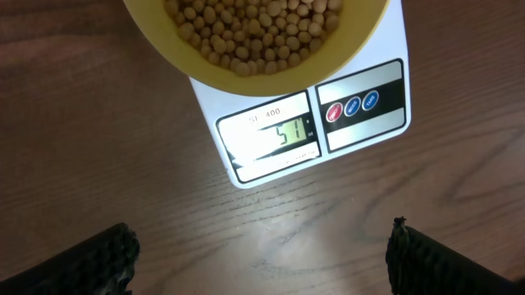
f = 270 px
From the end effector fingertips to the small yellow bowl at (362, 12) it is 12 cm.
Measured from the camera, the scale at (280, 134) is 19 cm away.
